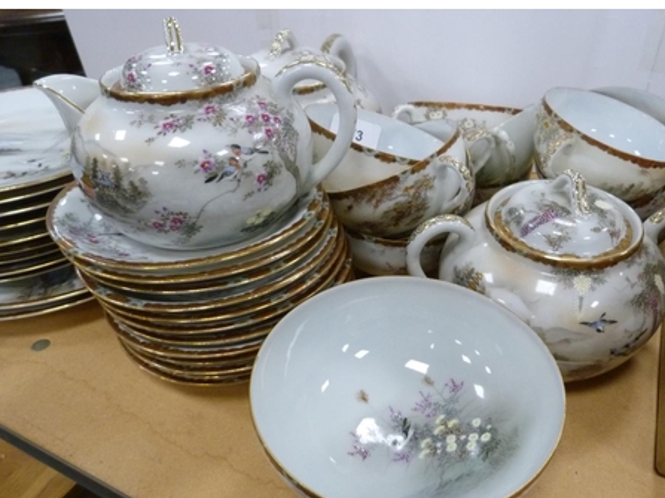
Question: Could you tell me how long the teapot lid at (x=564, y=222) is in the real world? Round it.
Answer: 0.09 m

Question: What's the depth to the teapot lid at (x=564, y=222)? Round it.
Answer: 0.44 m

Question: What is the distance between the camera and the white porcelain teapot at (x=197, y=140)? Round it.
Answer: 0.40 m

